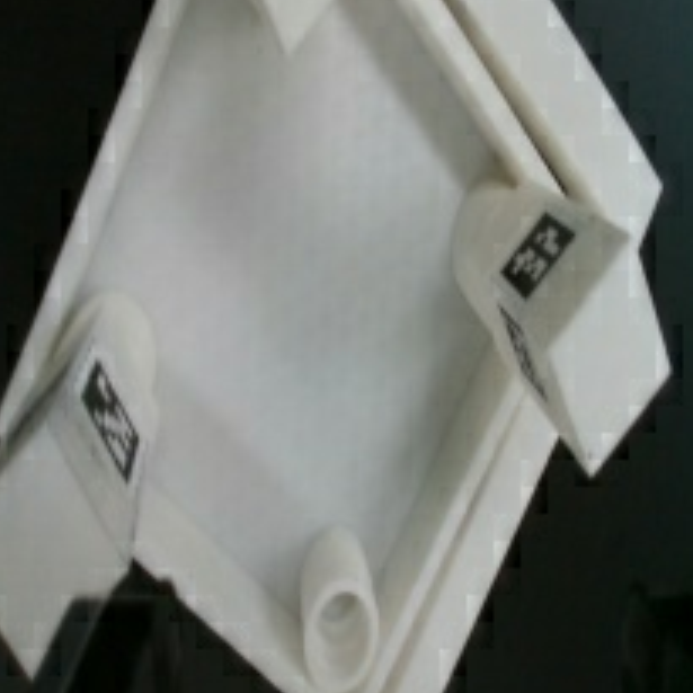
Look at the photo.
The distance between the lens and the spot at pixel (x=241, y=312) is 23 cm.
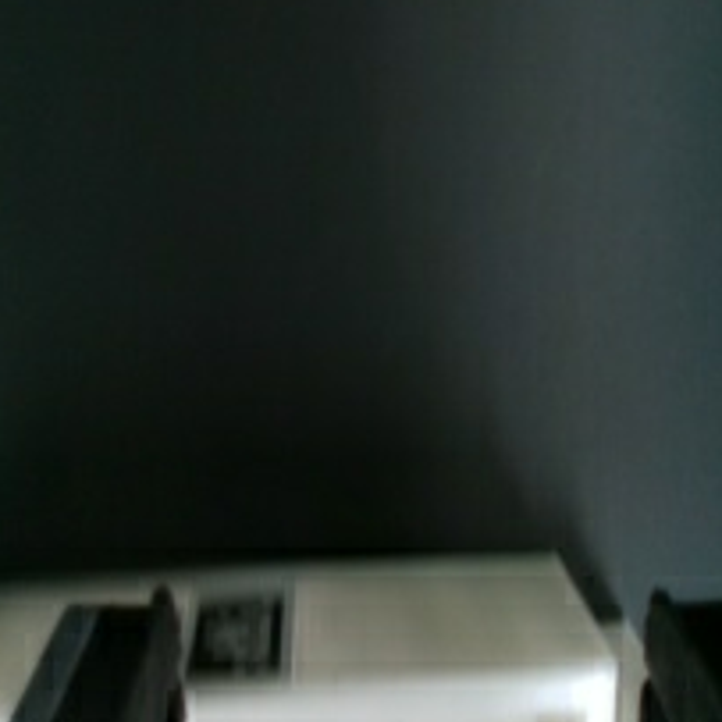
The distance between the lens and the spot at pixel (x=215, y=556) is 14 cm.
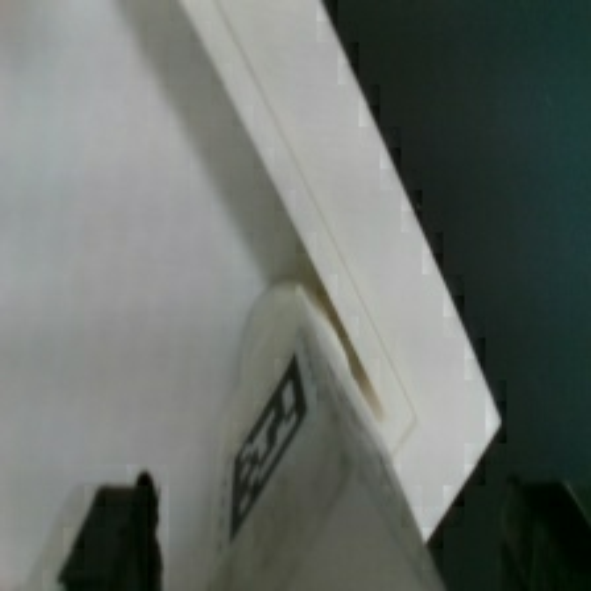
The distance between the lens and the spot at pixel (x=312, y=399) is 8 cm.
